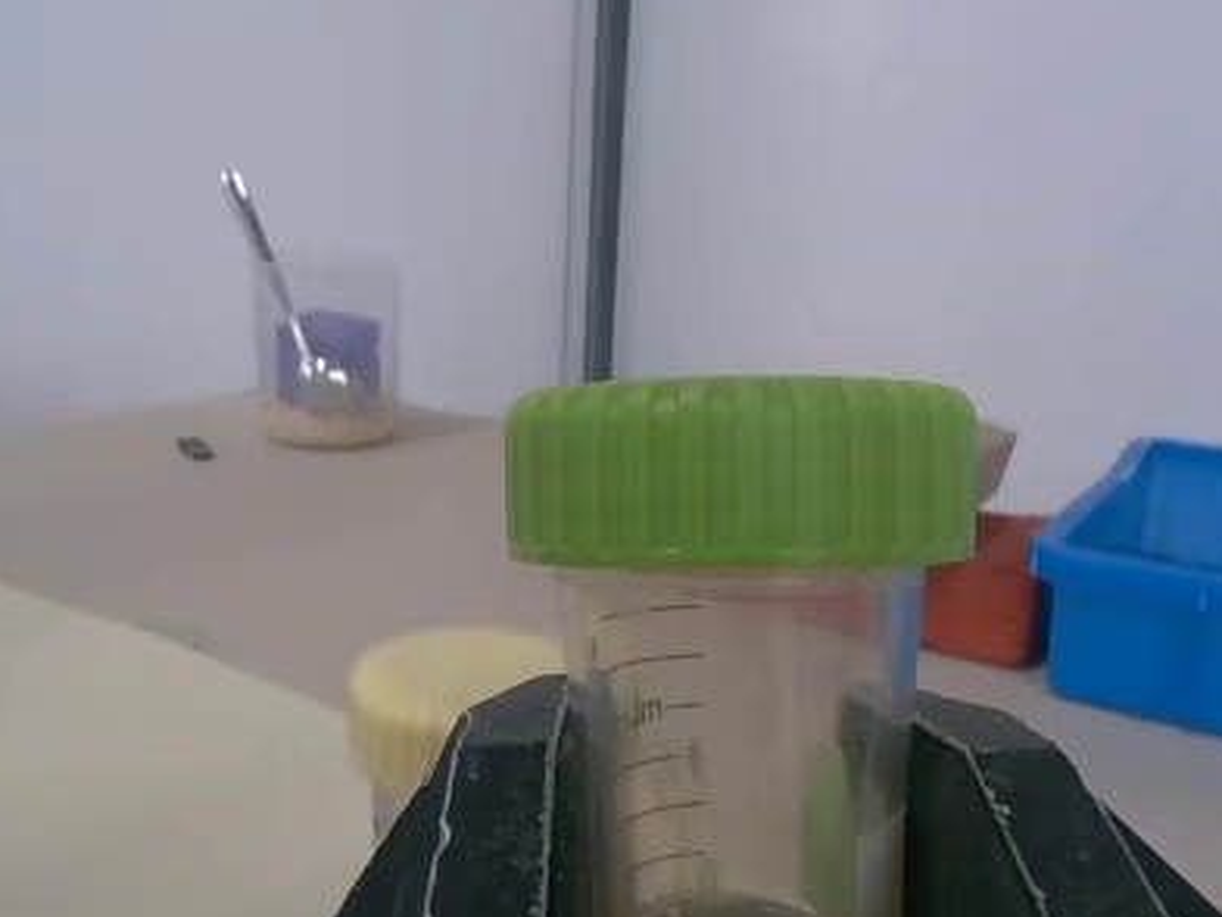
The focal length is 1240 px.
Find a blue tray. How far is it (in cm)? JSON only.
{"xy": [1192, 616], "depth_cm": 41.0}
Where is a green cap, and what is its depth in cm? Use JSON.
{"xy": [659, 475], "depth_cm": 7.5}
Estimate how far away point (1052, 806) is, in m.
0.073
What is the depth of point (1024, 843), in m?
0.070
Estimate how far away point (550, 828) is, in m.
0.072
